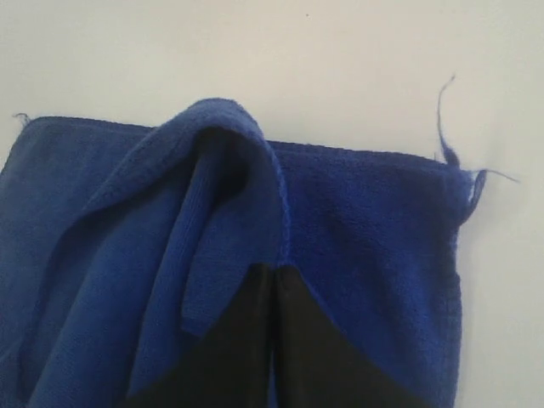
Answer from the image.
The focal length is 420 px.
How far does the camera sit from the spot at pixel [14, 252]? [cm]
24.6 centimetres
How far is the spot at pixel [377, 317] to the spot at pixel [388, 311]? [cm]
0.5 centimetres
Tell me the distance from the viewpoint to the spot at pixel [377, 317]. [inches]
6.3 inches
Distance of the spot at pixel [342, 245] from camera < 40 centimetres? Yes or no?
yes
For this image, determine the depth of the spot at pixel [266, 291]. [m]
0.098 metres
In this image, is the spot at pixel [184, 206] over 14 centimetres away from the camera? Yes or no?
yes
